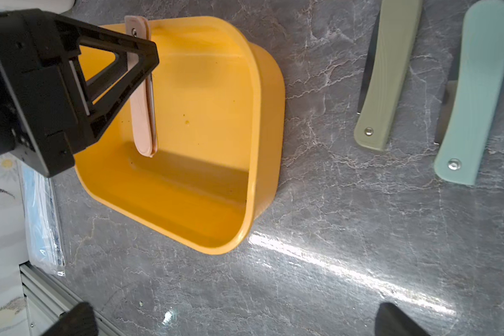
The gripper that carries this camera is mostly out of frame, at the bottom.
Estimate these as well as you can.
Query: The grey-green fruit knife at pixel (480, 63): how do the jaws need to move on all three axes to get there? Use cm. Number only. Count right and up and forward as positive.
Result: [+13.5, +6.1, +10.0]
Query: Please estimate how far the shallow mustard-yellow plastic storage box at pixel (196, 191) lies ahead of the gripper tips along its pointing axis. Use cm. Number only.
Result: 19.5
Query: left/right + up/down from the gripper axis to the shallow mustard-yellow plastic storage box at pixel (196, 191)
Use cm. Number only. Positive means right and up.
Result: [-3.9, -7.9]
